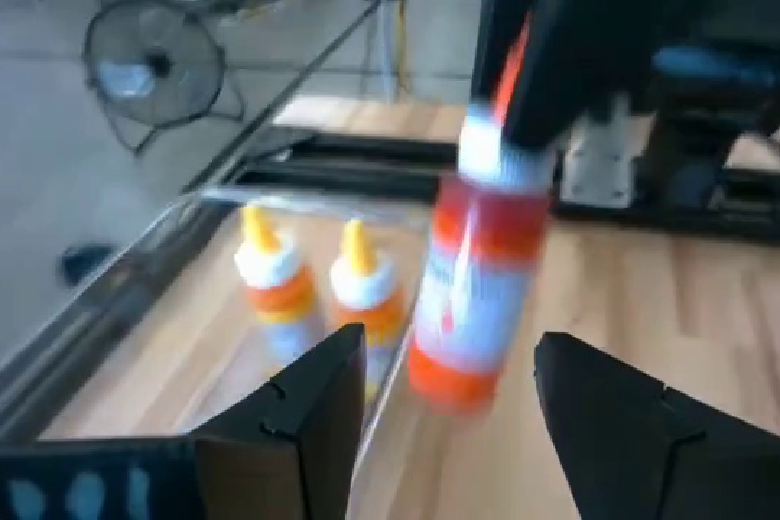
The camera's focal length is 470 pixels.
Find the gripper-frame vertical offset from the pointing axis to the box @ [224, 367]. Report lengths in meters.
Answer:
It's 0.095m down in the gripper's frame.
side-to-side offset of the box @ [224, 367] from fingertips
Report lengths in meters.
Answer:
Maybe 0.122m to the left.
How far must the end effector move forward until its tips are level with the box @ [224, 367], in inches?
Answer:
Approximately 5.6in.
